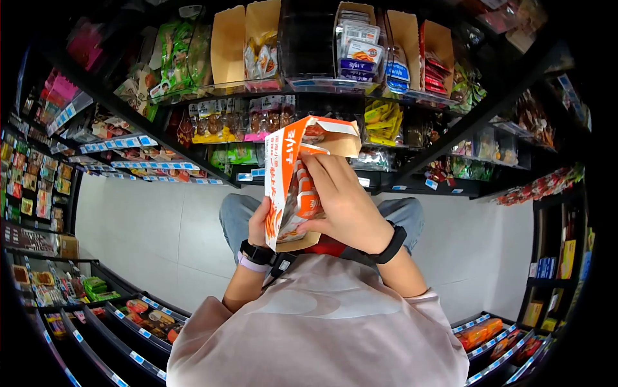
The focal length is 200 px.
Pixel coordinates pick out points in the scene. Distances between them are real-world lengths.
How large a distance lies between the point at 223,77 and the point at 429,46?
54.7 cm

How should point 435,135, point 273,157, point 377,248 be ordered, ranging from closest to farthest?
point 377,248
point 273,157
point 435,135

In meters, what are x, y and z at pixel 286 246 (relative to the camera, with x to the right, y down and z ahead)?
(-0.020, 0.106, 0.317)

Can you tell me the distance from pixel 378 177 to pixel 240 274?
33.16 inches

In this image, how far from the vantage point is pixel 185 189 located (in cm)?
110.3

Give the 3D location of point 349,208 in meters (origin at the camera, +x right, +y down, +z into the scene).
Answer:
(0.058, 0.030, 0.223)

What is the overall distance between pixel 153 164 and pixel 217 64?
25.42 inches

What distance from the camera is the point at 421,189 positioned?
3.130 ft

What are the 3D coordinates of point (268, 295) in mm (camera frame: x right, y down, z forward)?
(-41, 155, 238)

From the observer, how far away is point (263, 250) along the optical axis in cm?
34.2

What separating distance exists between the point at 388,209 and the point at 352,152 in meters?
0.46

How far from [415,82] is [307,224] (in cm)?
38.8

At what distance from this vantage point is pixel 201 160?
2.402ft

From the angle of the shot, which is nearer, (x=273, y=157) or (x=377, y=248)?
(x=377, y=248)

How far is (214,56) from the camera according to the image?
36.1 cm

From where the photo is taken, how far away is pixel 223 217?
59.8 centimetres

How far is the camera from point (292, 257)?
1.147 feet

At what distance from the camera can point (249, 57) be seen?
358 mm

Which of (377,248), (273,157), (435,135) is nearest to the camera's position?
(377,248)

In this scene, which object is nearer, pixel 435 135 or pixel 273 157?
pixel 273 157

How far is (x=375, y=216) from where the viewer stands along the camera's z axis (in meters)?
0.23

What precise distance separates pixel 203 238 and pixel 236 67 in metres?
1.26
